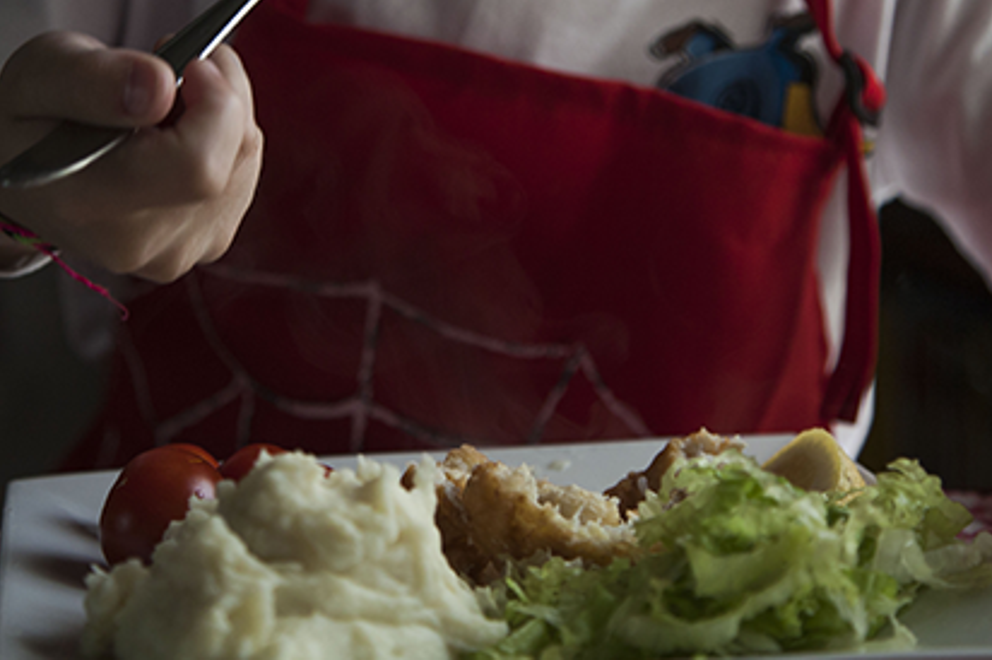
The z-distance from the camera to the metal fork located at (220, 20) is 509 millimetres.
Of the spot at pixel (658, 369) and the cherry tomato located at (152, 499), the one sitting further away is the spot at pixel (658, 369).
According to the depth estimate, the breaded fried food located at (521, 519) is 537 millimetres from the camera.
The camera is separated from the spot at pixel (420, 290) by 788 millimetres.
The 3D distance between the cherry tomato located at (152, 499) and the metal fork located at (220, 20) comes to 141 millimetres.
